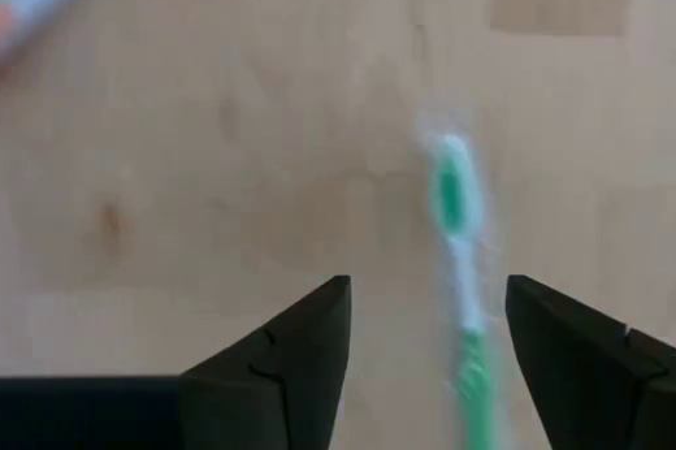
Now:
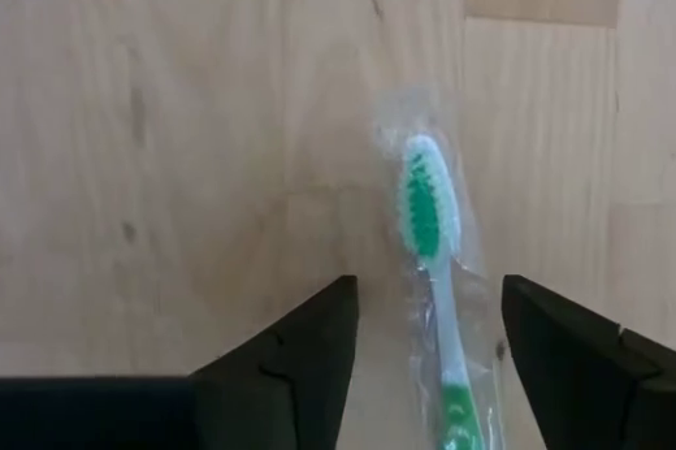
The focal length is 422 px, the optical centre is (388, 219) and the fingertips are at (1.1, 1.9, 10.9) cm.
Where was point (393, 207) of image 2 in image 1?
[428, 192]
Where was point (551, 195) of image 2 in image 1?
[554, 176]
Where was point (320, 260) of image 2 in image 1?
[371, 231]
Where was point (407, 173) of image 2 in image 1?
[440, 169]
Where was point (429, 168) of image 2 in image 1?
[457, 166]
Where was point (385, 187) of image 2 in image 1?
[422, 175]
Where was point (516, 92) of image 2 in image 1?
[529, 95]
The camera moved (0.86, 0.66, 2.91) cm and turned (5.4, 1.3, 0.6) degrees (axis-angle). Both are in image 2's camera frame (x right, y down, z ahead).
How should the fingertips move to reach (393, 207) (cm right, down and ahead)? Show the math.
Match in image 1: (428, 192)
Lens distortion: small
Corrected for the turn = (428, 192) rotated by (-5.4, -1.3, -0.6) degrees = (418, 231)
Parallax in x = 418 - 393 = 25 px
Pixels from centre = 418 - 388 = 30 px
Depth = (focal length * move right - pixels from centre * move ahead) / parallax = (422 * 0.86 - 30 * 2.91) / 25 = (362.92 - 87.3) / 25 = 275.62 / 25 = 11.0 cm
Right of the camera = (x - centre x) * depth / focal length = (393 - 388) * 11.0 / 422 = 0.1 cm
Down from the camera = (y - centre y) * depth / focal length = (207 - 219) * 11.0 / 422 = -0.3 cm
Offset = (right, down, depth) - fingertips = (0.1, -0.3, 11.0) - (1.1, 1.9, 10.9) = (-1.0, -2.2, 0.1) cm
If I closed now, would that point be between the fingertips? no
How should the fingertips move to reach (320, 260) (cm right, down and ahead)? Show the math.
Match in image 1: (371, 231)
Lens distortion: small
Corrected for the turn = (371, 231) rotated by (-5.4, -1.3, -0.6) degrees = (362, 271)
Parallax in x = 362 - 320 = 42 px
Pixels from centre = 362 - 388 = -26 px
Depth = (focal length * move right - pixels from centre * move ahead) / parallax = (422 * 0.86 - (-26) * 2.91) / 42 = (362.92 - (-75.66)) / 42 = 438.58 / 42 = 10.4 cm
Right of the camera = (x - centre x) * depth / focal length = (320 - 388) * 10.4 / 422 = -1.7 cm
Down from the camera = (y - centre y) * depth / focal length = (260 - 219) * 10.4 / 422 = 1.0 cm
Offset = (right, down, depth) - fingertips = (-1.7, 1.0, 10.4) - (1.1, 1.9, 10.9) = (-2.8, -0.9, -0.5) cm
If I closed now, would that point be between the fingertips? maybe
